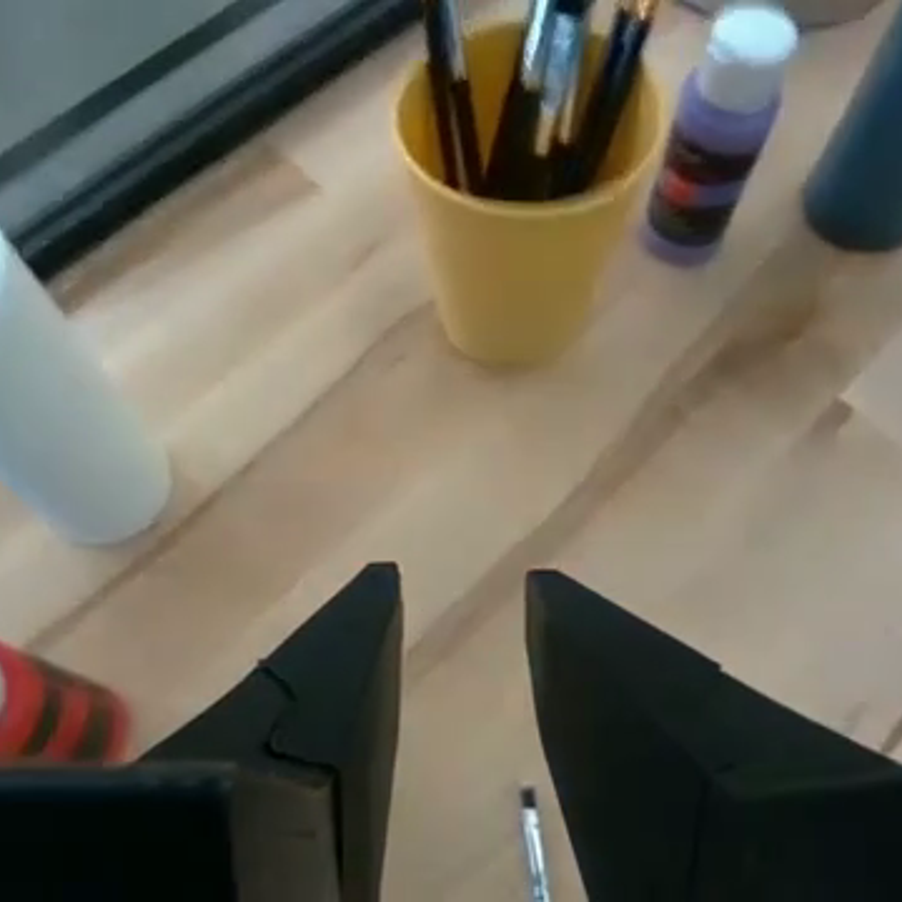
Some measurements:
Question for the scene: gripper goes 0.2 metres ahead in its facing direction — is the yellow cup at column 519, row 254 still beyond it? True or false?
False.
quick check: the white bottle cap at column 752, row 41 left or right of the tool tip
Right.
Which direction along the image's vertical axis must the gripper shift to point at the yellow cup at column 519, row 254?
Up.
is the yellow cup at column 519, row 254 more right than the gripper fingers
True or false?
True.
Advance the TCP 0.12 metres along its approach direction: would it remain short of the white bottle cap at column 752, row 41? True or false?
True.
In the image, to point at the white bottle cap at column 752, row 41, up or down for the end effector?
Up.
